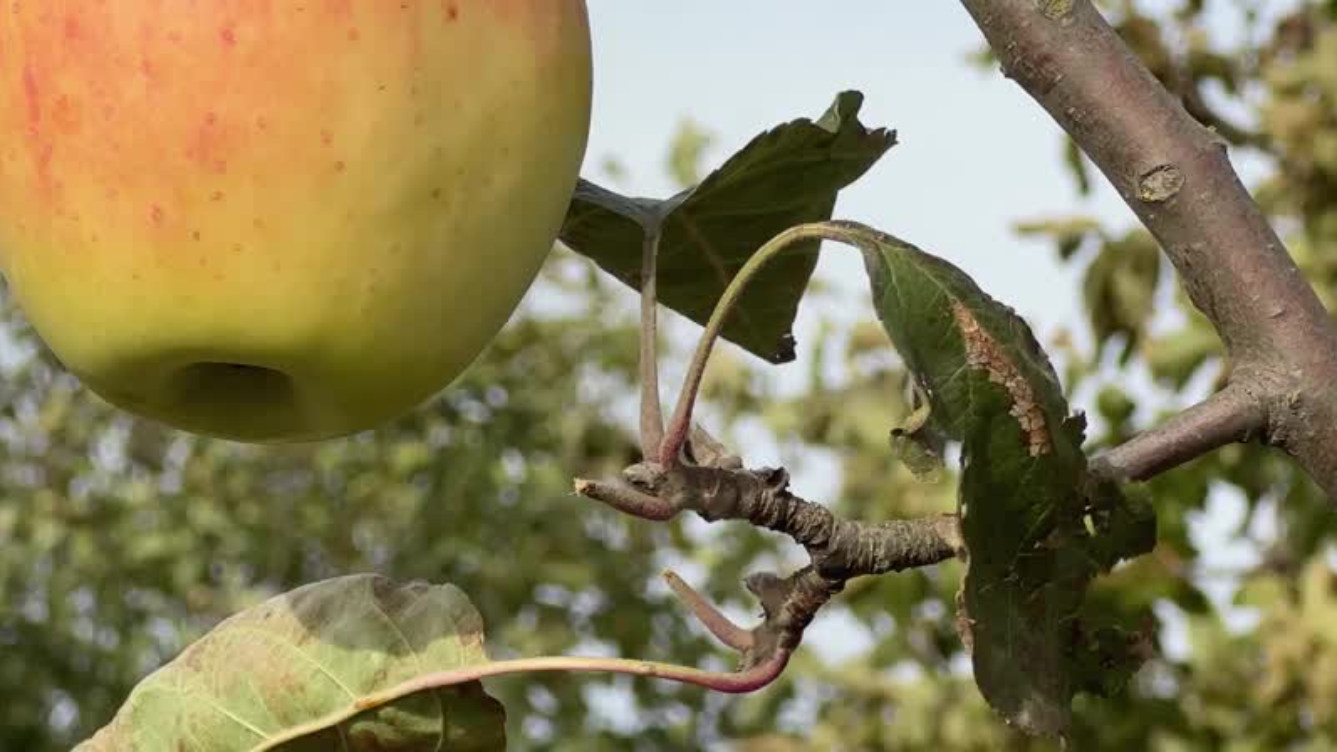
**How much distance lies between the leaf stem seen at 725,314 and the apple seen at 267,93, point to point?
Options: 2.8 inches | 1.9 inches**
2.8 inches

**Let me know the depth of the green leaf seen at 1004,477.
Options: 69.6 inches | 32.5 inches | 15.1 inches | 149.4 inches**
15.1 inches

